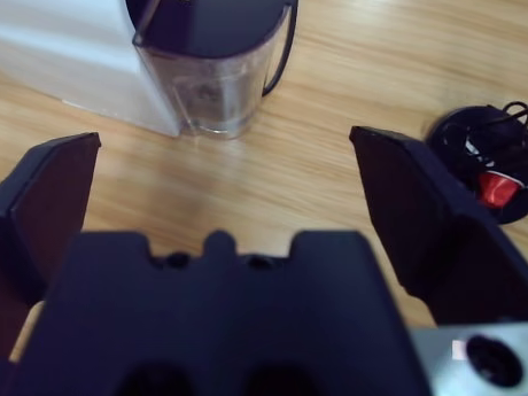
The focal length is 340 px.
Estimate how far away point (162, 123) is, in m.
0.296
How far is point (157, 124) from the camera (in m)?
0.306
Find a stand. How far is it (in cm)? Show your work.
Position in the image: (495, 164)
Opposite edges: (499, 108), (520, 218)
Apparent size = √((520 − 499)² + (218 − 108)²) = 112 px
Real size ≈ 10.4 cm
Distance = focal length × real size ÷ apparent size = 340 × 10.4 ÷ 112 = 31.6 cm
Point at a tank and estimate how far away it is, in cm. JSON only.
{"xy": [220, 31], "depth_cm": 17.2}
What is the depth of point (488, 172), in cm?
28.3
